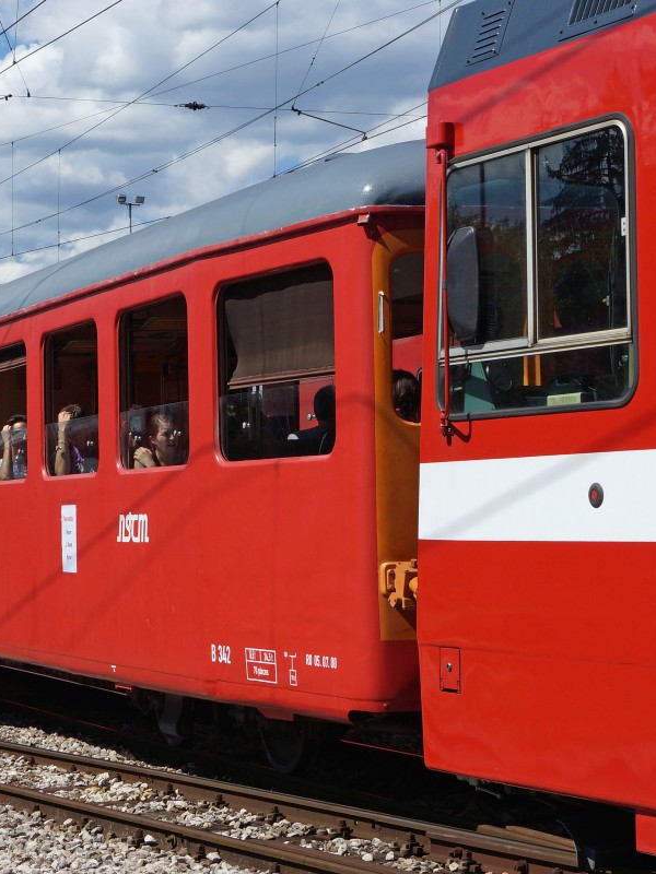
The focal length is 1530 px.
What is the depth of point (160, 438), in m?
8.234
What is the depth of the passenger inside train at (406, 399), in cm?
666.4
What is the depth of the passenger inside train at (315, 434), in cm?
690.6
